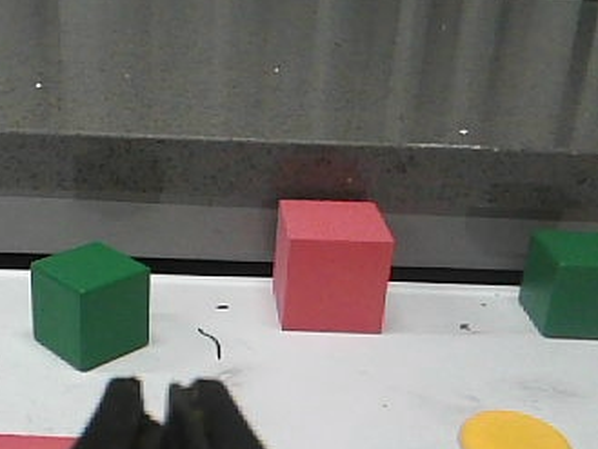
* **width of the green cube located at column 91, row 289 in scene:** 6 centimetres
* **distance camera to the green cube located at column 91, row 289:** 47 centimetres
